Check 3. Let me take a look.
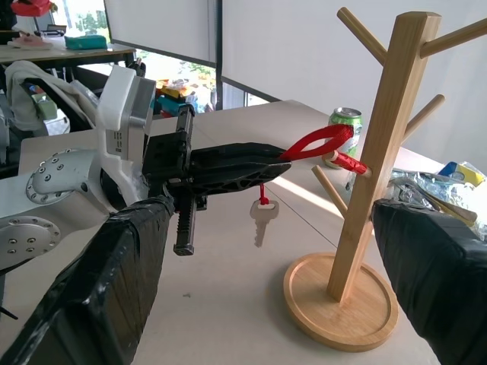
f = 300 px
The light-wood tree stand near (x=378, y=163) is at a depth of 9.2 in.
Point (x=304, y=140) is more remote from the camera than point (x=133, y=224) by 5.0 in.
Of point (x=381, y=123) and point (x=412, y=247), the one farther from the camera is point (x=381, y=123).
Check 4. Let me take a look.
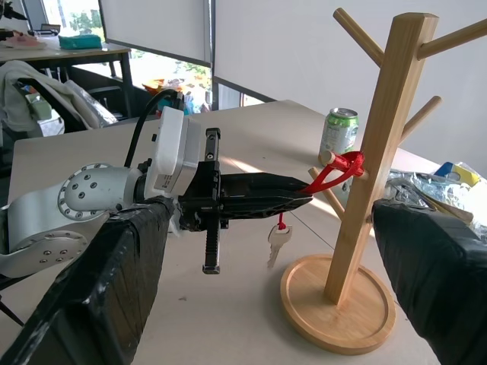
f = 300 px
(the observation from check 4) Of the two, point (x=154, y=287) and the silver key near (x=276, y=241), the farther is the silver key near (x=276, y=241).
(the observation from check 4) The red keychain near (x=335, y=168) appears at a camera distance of 8.3 in.
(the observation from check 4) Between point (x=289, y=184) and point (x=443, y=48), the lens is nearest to point (x=443, y=48).
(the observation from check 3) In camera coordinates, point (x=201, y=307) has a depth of 12.6 in.
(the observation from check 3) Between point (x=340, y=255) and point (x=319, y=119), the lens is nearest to point (x=340, y=255).
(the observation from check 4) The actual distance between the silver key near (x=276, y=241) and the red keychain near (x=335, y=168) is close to 4.6 in.
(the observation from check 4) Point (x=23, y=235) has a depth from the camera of 9.0 in.
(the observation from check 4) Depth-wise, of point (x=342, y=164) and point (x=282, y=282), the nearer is point (x=342, y=164).
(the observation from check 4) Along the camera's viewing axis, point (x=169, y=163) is 7.2 in out.
